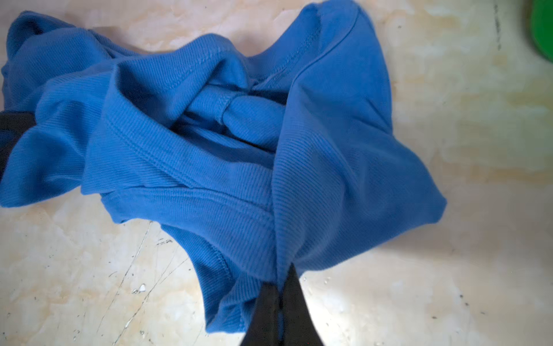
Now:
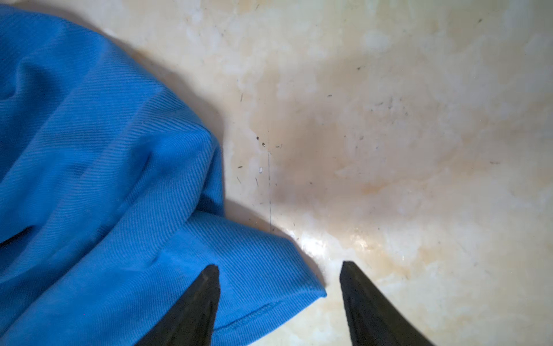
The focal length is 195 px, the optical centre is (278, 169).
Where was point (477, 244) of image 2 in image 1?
out of view
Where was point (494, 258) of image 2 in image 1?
out of view
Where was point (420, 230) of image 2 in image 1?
out of view
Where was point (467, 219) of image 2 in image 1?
out of view
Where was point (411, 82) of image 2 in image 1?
out of view
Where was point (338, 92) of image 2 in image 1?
out of view
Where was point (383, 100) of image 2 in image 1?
out of view
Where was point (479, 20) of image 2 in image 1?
out of view
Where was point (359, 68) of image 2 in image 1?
out of view
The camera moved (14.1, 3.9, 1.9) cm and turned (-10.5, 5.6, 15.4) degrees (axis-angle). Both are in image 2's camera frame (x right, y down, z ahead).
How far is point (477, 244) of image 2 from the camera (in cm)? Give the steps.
In image 1: out of view, so can't triangulate
Depth by eye ≈ 12.6 cm
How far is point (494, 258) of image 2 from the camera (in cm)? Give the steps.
In image 1: out of view, so can't triangulate
Depth by eye ≈ 12.6 cm
